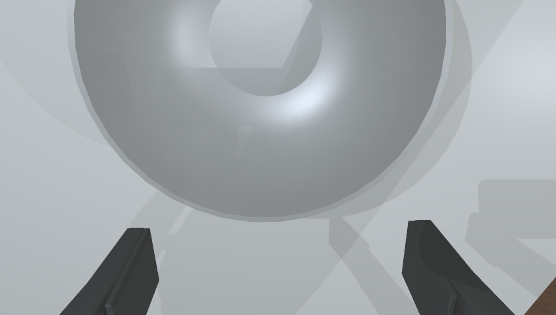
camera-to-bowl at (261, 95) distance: 24.4 cm.
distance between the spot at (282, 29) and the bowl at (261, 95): 4.1 cm.
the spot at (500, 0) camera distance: 22.5 cm.
